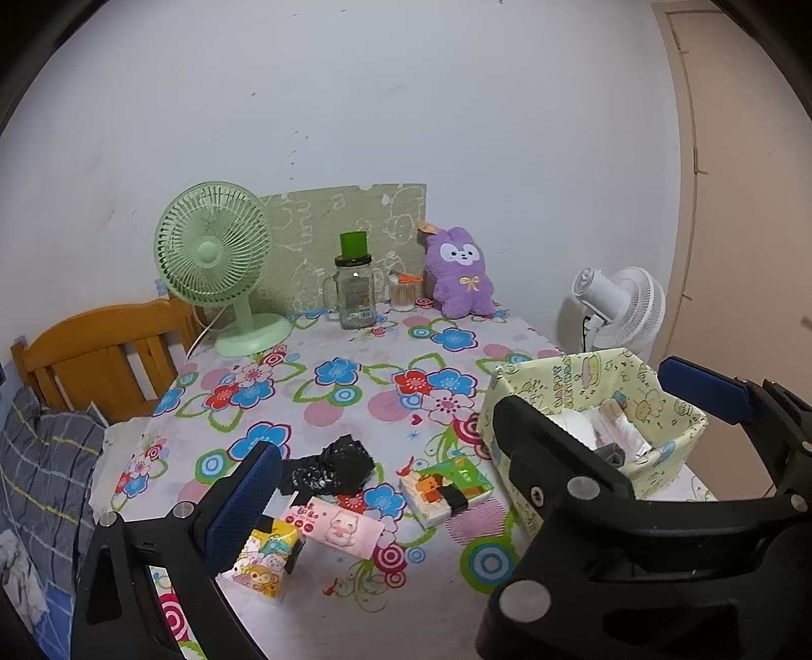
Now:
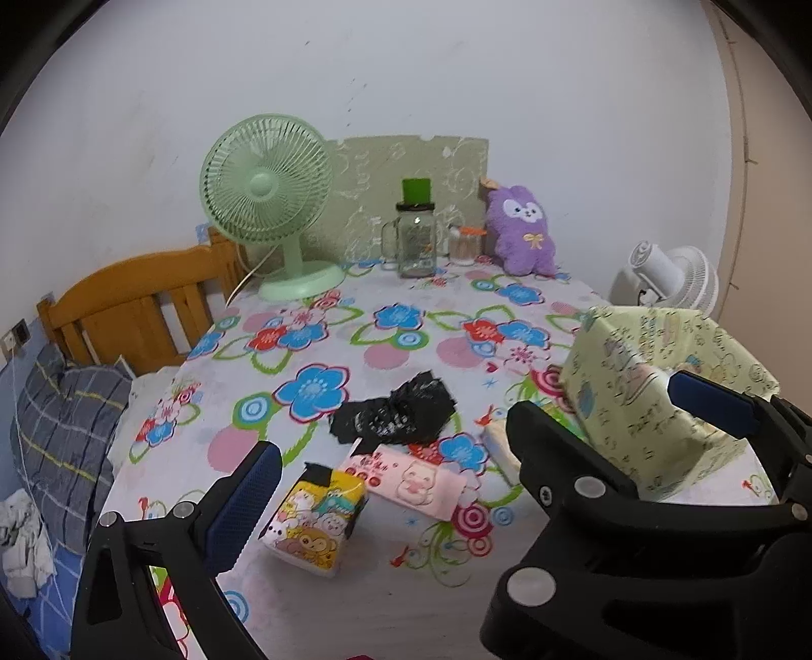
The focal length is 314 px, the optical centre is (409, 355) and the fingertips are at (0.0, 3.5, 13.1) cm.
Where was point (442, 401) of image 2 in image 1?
[361, 460]
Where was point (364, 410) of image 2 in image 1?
[299, 467]
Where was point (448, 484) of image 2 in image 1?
[368, 529]
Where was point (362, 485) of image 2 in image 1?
[297, 531]
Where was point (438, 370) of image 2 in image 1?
[367, 426]
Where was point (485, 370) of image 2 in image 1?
[410, 423]
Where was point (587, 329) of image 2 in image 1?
[493, 387]
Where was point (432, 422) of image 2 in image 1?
[353, 478]
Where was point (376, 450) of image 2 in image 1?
[309, 501]
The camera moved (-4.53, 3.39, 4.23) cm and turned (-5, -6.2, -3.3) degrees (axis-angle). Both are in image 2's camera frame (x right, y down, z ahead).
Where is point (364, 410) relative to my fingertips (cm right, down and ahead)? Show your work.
Match in image 1: (299, 467)
Lens distortion: too large to triangulate
Depth ≈ 26.0 cm
Right of the camera = (x - centre x) * depth / focal length = (364 - 409) * 26.0 / 314 = -3.7 cm
Down from the camera = (y - centre y) * depth / focal length = (410 - 355) * 26.0 / 314 = 4.6 cm
Offset = (right, down, depth) - fingertips = (-3.7, 4.6, 26.0) - (0.0, 3.5, 13.1) = (-3.7, 1.1, 12.9) cm
Is that point where the fingertips would close? no
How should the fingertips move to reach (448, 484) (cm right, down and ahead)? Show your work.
Match in image 1: (368, 529)
Lens distortion: too large to triangulate
Depth ≈ 21.5 cm
Right of the camera ≈ 2.8 cm
Down from the camera ≈ 9.4 cm
Offset = (right, down, depth) - fingertips = (2.8, 9.4, 21.5) - (0.0, 3.5, 13.1) = (2.8, 5.9, 8.4) cm
Is that point where the fingertips would close? no
